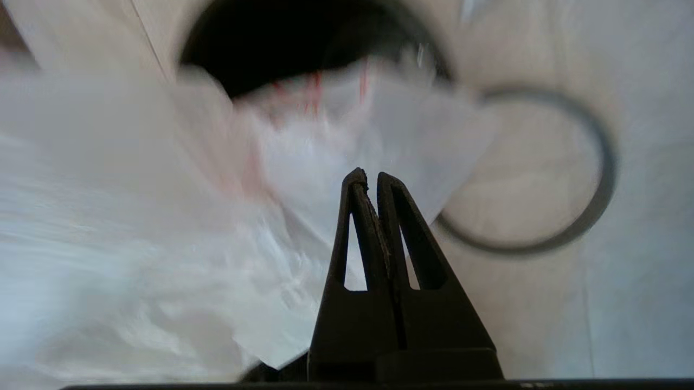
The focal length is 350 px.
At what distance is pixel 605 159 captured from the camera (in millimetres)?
461

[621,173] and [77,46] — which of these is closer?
[621,173]

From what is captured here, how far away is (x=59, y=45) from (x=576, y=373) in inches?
46.33

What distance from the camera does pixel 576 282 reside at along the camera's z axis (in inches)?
21.15

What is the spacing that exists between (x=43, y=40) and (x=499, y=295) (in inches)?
40.62

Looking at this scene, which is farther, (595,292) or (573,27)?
(595,292)

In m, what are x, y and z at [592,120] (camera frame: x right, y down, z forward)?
(0.321, -0.099, 0.450)

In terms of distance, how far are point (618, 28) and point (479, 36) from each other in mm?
156

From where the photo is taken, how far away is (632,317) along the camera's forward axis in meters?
0.53

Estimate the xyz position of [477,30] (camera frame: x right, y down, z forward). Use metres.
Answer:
(0.173, -0.219, 0.455)

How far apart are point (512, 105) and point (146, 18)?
0.62 m

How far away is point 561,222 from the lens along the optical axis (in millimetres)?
513

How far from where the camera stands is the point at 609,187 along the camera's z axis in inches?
18.62

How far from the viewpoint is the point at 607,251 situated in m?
0.51

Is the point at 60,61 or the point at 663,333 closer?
the point at 663,333

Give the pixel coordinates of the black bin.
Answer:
(303, 49)

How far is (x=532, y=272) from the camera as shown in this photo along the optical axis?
1.825 ft

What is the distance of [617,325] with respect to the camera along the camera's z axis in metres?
0.54
